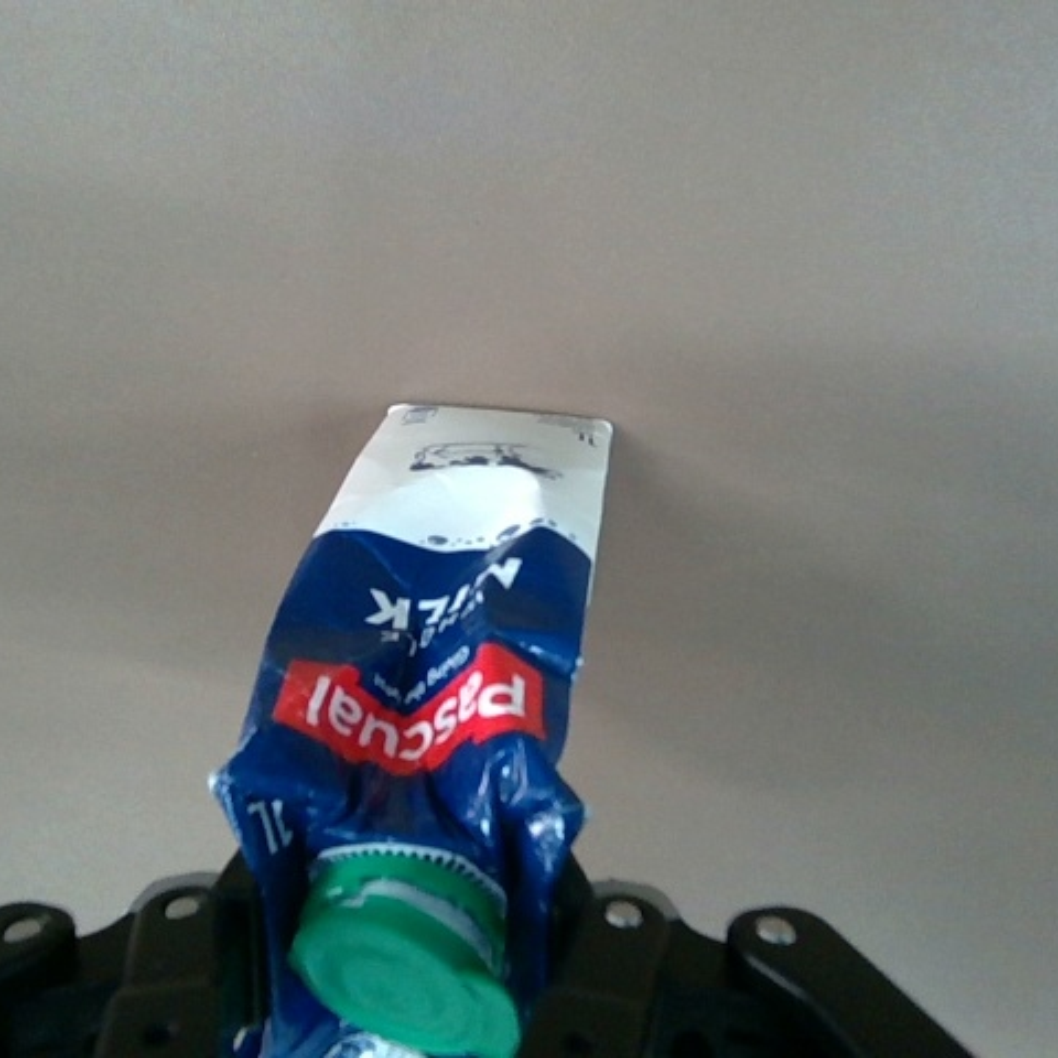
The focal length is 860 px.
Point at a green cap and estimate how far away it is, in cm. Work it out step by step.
Location: (397, 946)
Opposite edges: (300, 918), (499, 977)
Apparent size = √((499 − 300)² + (977 − 918)²) = 208 px
Actual size ≈ 2.8 cm
Depth = focal length × actual size / apparent size = 860 × 2.8 / 208 = 11.6 cm
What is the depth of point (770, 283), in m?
0.258
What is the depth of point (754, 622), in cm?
30.4
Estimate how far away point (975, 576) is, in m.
0.288
